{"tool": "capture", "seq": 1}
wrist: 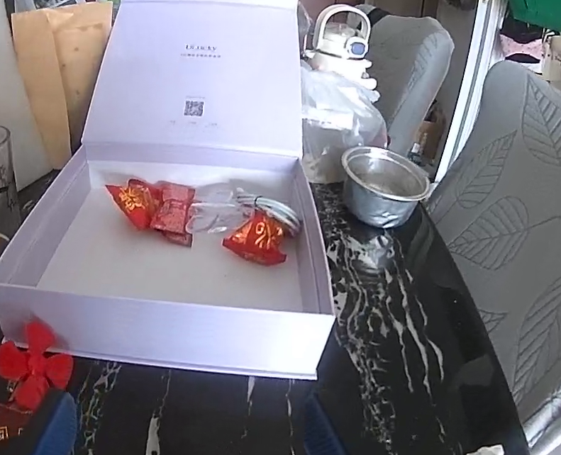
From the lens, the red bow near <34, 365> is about 21.9 centimeters away.
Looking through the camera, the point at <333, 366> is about 29.4 centimeters away.
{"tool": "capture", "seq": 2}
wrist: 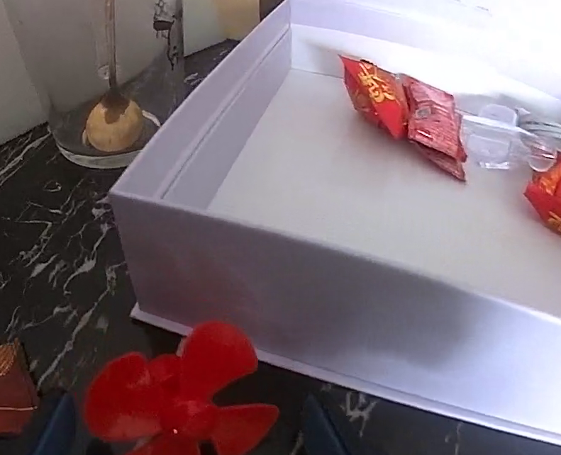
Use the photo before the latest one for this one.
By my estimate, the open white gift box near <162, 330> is 25.0 centimeters from the camera.
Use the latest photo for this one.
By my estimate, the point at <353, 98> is 23.6 centimeters from the camera.
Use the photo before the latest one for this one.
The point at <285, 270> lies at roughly 36.7 centimeters from the camera.
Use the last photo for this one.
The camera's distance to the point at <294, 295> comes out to 11.5 centimeters.
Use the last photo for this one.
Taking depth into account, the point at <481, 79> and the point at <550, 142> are 7.1 centimeters apart.
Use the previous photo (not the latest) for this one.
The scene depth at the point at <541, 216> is 45.7 centimeters.
